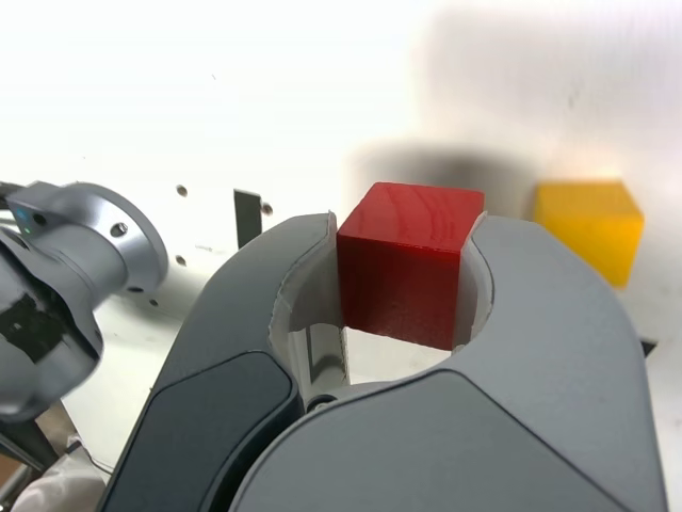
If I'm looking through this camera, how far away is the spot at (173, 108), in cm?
25.6 centimetres

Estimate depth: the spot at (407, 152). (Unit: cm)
23.3 centimetres

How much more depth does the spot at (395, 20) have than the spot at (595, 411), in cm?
14.1 centimetres

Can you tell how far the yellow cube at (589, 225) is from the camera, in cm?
18.9 centimetres

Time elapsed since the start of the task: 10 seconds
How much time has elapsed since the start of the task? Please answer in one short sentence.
The elapsed time is 10 seconds.

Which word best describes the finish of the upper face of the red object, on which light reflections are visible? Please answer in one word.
Glossy

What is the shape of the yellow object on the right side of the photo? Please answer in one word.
Cube

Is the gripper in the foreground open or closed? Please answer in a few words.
Closed around an object

